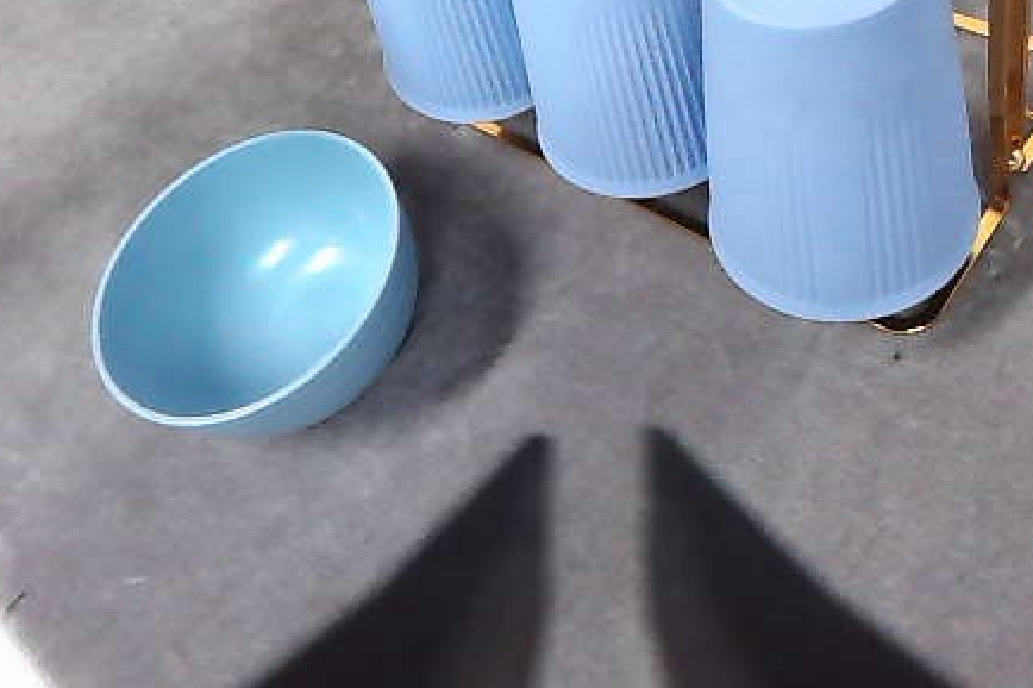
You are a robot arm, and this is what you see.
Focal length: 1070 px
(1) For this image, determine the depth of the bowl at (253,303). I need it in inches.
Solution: 16.9 in.
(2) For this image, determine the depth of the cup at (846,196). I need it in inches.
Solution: 11.0 in.
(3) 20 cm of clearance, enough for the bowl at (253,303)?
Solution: Yes.
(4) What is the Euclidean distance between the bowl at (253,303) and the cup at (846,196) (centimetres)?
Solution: 25.4 cm.
